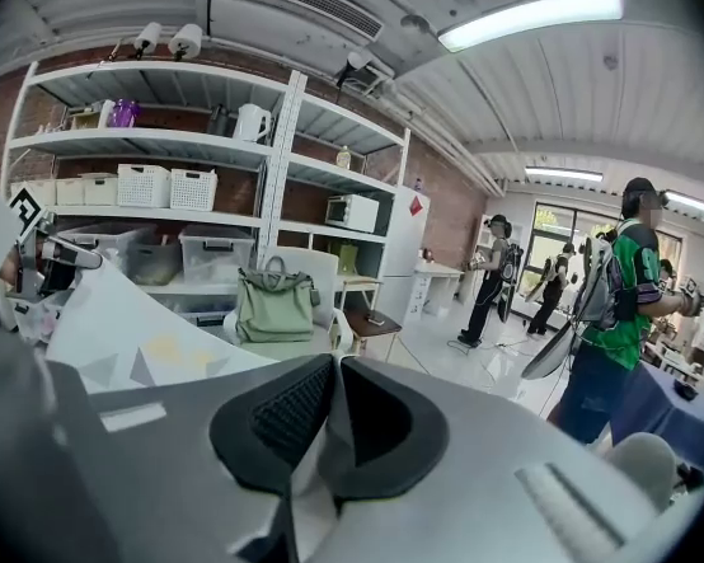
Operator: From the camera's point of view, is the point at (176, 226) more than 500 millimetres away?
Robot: Yes.
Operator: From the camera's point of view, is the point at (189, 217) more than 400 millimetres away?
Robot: Yes.
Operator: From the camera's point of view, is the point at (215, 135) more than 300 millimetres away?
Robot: Yes.
